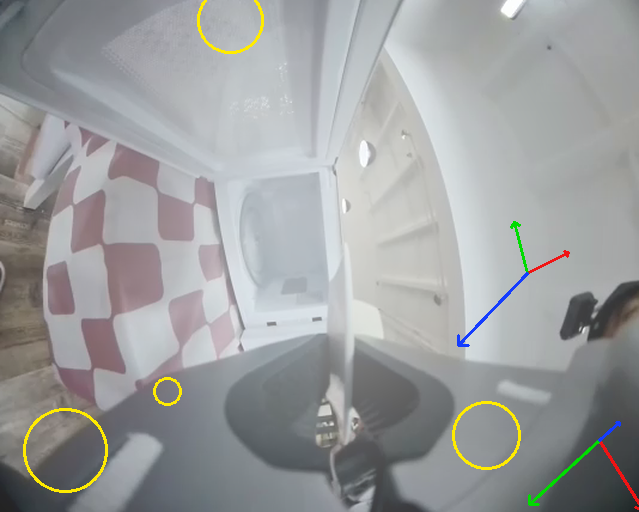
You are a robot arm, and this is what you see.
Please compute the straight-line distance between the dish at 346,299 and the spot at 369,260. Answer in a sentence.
I'd say 18.6 feet.
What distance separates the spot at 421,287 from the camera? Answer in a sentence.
It's 11.2 feet away.
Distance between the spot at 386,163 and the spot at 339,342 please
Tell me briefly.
16.3 feet or so.
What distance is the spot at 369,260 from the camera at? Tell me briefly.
Maybe 18.2 feet.
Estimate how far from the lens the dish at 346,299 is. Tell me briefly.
Estimated at 0.3 feet.
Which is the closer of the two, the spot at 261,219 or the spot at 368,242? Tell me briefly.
The spot at 261,219, it seems.
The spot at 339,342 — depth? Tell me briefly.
Looks like 0.3 feet.
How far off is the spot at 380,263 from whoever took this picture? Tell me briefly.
Looks like 18.4 feet.
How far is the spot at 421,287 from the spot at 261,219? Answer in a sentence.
They're about 12.3 feet apart.
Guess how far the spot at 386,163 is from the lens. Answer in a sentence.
The camera is 13.4 feet from the spot at 386,163.
